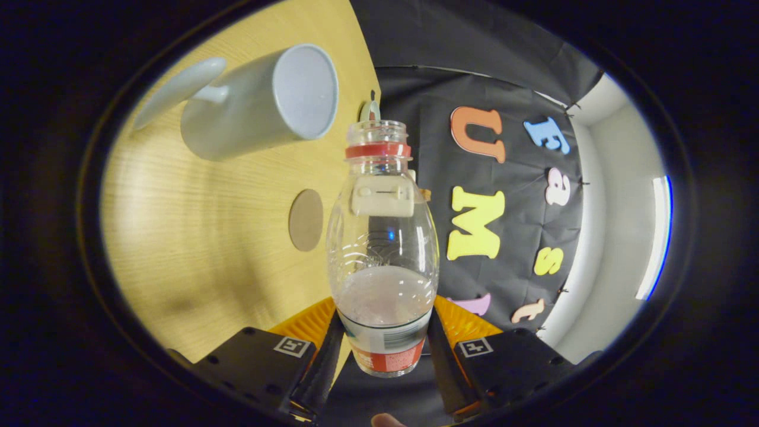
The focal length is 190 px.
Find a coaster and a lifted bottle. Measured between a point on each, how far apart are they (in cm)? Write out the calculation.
Coaster: at (306, 219), depth ≈ 27.8 cm
Lifted bottle: at (382, 249), depth ≈ 8.8 cm
Difference in the image plane ≈ 12.0 cm
Depth difference = 27.8 − 8.8 = 19.0 cm
Distance = √(difference in the image plane² + depth difference²) = √(12.0² + 19.0²) = 22.5 cm
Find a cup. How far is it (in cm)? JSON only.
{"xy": [261, 104], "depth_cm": 5.4}
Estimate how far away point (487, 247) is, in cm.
83.0
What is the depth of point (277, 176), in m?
0.204
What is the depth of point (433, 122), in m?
0.753
